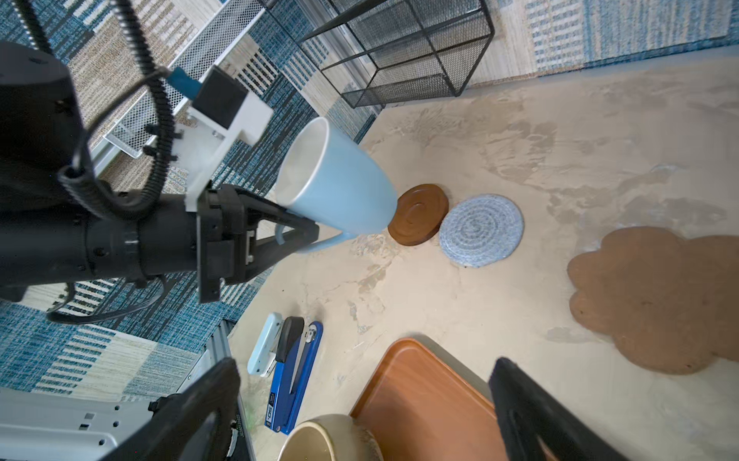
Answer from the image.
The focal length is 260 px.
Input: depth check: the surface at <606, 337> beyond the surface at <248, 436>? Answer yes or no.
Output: No
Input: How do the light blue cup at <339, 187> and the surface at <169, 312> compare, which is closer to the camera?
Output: The light blue cup at <339, 187>
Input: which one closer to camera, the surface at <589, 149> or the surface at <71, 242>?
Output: The surface at <71, 242>
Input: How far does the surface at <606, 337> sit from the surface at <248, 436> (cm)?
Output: Roughly 51.1 cm
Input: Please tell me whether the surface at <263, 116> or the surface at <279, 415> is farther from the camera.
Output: The surface at <279, 415>
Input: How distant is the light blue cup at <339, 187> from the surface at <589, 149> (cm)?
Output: Roughly 31.3 cm
